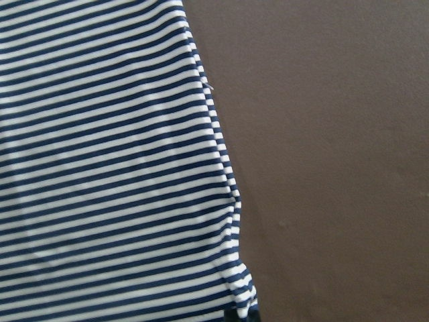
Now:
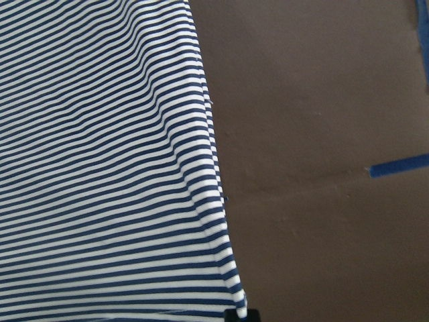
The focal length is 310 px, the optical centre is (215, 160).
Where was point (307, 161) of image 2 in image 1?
[412, 271]
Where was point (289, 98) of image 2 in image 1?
[381, 171]
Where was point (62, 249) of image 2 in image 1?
out of view
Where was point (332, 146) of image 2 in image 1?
out of view
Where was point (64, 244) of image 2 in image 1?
out of view
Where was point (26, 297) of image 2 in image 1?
out of view
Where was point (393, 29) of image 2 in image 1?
out of view
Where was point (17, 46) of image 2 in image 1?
out of view
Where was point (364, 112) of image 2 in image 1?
out of view
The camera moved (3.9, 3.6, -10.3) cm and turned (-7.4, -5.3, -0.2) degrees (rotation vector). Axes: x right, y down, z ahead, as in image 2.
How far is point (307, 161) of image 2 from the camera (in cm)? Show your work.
Match in image 1: (412, 271)
Lens distortion: small
Without the rotation = (412, 271) rotated by (7.4, 5.3, 0.2) degrees = (446, 234)
Shift in x = 446 - 307 = 139 px
Pixels from centre = 446 - 215 = 231 px
Depth = (focal length * move right - pixels from centre * move ahead) / shift = (310 * 3.9 - 231 * (-10.3)) / 139 = (1209 - (-2379.3)) / 139 = 3588.3 / 139 = 25.8 cm
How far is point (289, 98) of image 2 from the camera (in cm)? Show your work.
Match in image 1: (381, 171)
Lens distortion: small
Without the rotation = (381, 171) rotated by (7.4, 5.3, 0.2) degrees = (421, 131)
Shift in x = 421 - 289 = 132 px
Pixels from centre = 421 - 215 = 206 px
Depth = (focal length * move right - pixels from centre * move ahead) / shift = (310 * 3.9 - 206 * (-10.3)) / 132 = (1209 - (-2121.8)) / 132 = 3330.8 / 132 = 25.2 cm
